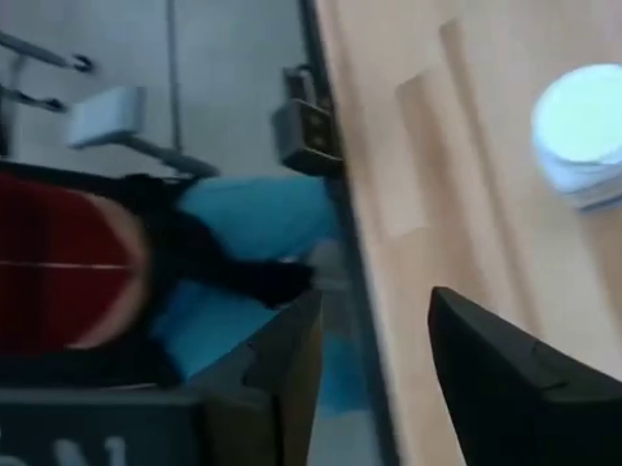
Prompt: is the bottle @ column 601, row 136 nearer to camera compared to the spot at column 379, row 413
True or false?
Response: True.

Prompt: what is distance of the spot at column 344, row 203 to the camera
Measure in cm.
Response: Approximately 33.2 centimetres.

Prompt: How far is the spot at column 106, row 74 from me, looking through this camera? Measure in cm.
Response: Approximately 262.5 centimetres.

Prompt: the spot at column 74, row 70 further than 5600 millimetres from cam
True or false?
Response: False.

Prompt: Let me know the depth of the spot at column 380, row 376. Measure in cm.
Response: Approximately 29.0 centimetres.

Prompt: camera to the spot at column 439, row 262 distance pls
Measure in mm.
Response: Approximately 272 millimetres.

